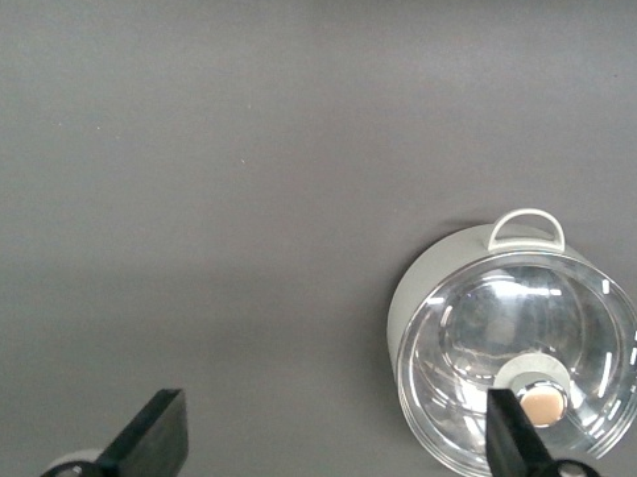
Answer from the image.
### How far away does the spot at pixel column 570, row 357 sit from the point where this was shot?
It's roughly 55 centimetres from the lens.

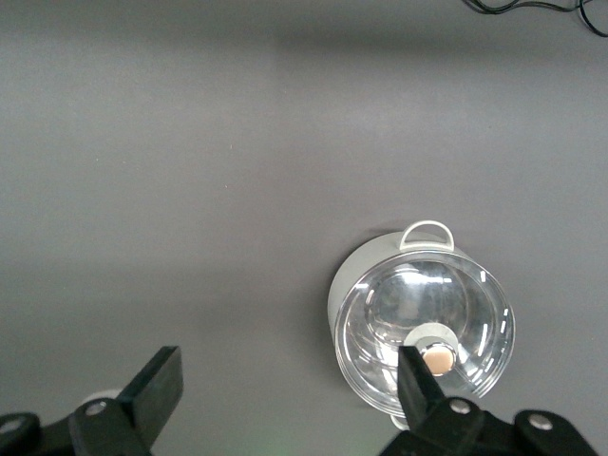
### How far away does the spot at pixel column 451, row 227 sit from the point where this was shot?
It's roughly 59 centimetres from the lens.

